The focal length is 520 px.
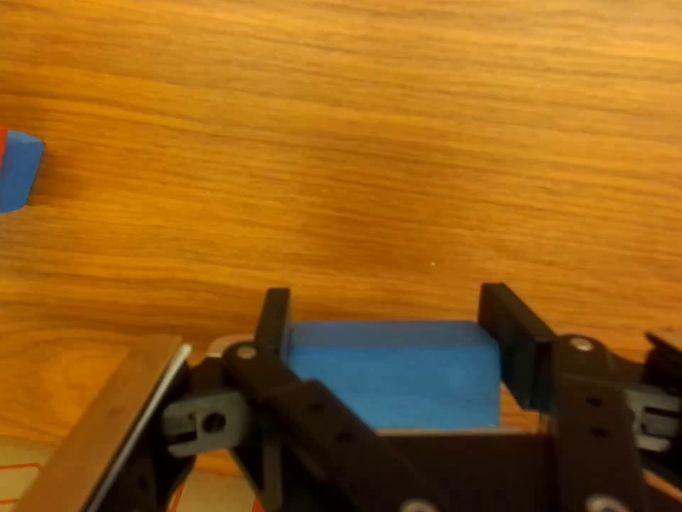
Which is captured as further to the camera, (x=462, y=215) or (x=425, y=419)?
(x=462, y=215)

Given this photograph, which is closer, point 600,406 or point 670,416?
point 600,406

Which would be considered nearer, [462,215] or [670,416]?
[670,416]

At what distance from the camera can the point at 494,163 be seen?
7.95 inches

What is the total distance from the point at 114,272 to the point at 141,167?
4.7cm

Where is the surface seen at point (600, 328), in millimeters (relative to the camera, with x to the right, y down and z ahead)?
(103, 29, 217)

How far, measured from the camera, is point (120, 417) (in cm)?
9.1

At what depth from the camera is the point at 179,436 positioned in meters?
0.107

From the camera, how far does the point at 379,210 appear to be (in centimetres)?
20.7

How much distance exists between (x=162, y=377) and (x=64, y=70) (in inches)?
5.96

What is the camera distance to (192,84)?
0.196 m

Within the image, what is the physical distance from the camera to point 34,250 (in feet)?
0.703

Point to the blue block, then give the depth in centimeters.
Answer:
(393, 376), 14.3 centimeters

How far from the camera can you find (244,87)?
0.643 ft

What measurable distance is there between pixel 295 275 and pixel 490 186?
3.31 inches

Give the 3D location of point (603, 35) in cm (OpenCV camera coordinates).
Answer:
(9.1, -7.7, 19.0)

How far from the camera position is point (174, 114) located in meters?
0.200

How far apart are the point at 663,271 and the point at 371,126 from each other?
12.6cm
